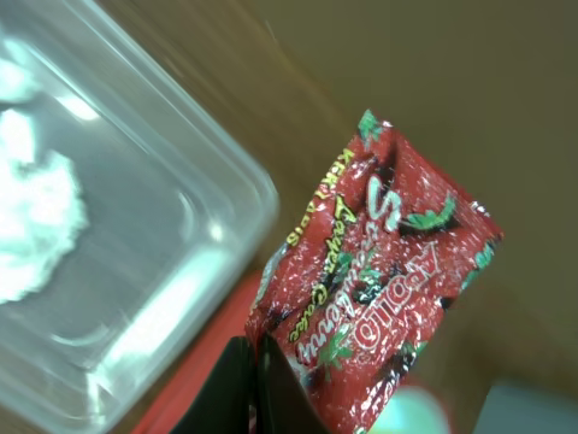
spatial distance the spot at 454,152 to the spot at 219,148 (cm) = 23.4
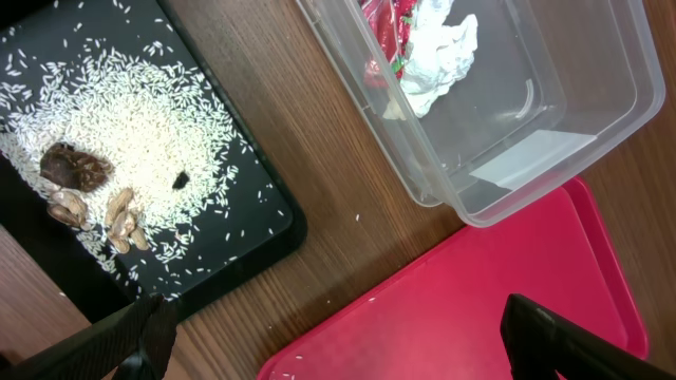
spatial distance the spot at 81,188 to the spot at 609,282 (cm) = 55.8
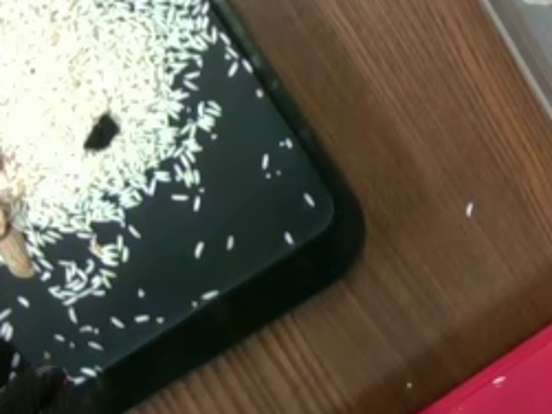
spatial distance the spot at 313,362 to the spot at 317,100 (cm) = 12.2
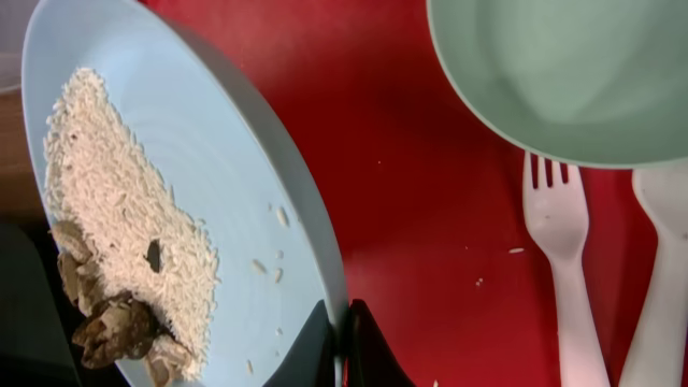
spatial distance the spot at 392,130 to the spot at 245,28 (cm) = 10.0
